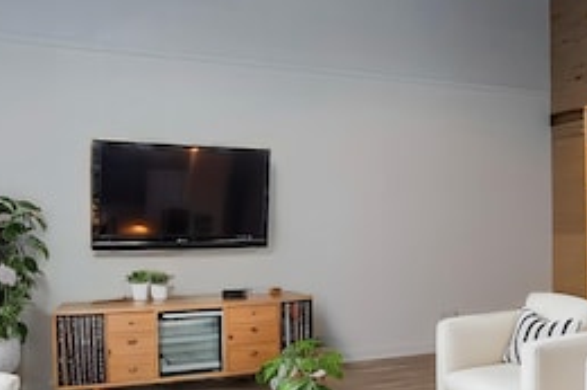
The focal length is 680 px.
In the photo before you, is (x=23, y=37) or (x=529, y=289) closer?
(x=23, y=37)

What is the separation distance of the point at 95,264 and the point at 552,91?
4.62 metres

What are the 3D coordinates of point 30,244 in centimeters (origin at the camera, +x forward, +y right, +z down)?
(529, -185, 38)

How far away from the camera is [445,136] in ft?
21.1

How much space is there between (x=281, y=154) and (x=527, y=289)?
286cm

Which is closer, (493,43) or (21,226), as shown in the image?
(21,226)

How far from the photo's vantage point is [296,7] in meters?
6.02

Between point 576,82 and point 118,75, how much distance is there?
4156 mm

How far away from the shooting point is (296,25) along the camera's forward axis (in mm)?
6018

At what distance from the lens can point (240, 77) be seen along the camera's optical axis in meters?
5.85

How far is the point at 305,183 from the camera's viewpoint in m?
5.97

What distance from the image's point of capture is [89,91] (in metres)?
5.53

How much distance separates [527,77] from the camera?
6.75m

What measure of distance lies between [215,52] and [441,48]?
213 centimetres

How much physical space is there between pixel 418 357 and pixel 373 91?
245 centimetres

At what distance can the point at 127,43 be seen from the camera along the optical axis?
562 centimetres

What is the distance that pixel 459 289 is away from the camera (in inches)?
251

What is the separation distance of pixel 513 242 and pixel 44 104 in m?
4.31

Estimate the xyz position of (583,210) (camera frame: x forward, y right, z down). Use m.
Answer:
(6.29, 2.82, 0.15)

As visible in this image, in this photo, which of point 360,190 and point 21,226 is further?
point 360,190

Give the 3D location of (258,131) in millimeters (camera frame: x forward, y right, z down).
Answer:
(5873, -250, -514)
